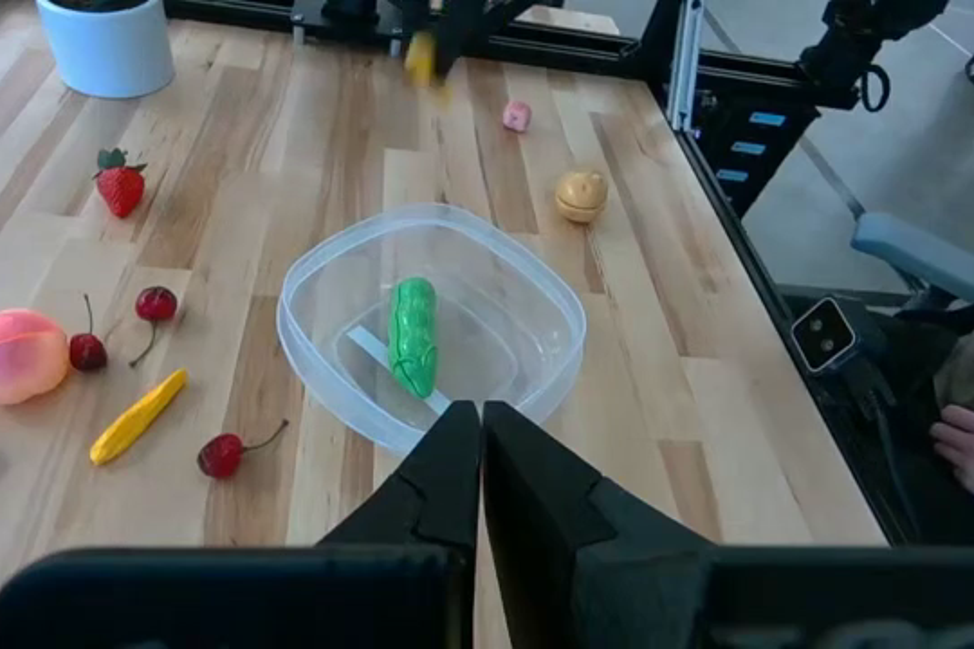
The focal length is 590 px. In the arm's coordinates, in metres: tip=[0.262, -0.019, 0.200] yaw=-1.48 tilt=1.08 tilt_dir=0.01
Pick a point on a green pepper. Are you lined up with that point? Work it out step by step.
Green pepper: pixel (415, 334)
Where the gripper would land if lowered vertically: below the picture
Error right in the picture: about 0.004 m
Error up in the picture: about 0.185 m
Picture right, in the arm's axes = (cos(yaw), sin(yaw)) = (cos(-1.48), sin(-1.48)) = (0.091, -0.996)
Picture up, in the arm's axes = (-sin(yaw), cos(yaw)) = (0.996, 0.091)
Move = error right * picture right + error up * picture up = 0.004 * (0.091, -0.996) + 0.185 * (0.996, 0.091) = (0.185, 0.013) m
Target = tip + move = (0.262, -0.019) + (0.185, 0.013) = (0.447, -0.006) m
Length of the move = sqrt(0.185^2 + 0.013^2) = 0.185 m
Lined up (within 0.02 m)? 0.185 >= 0.02, so no
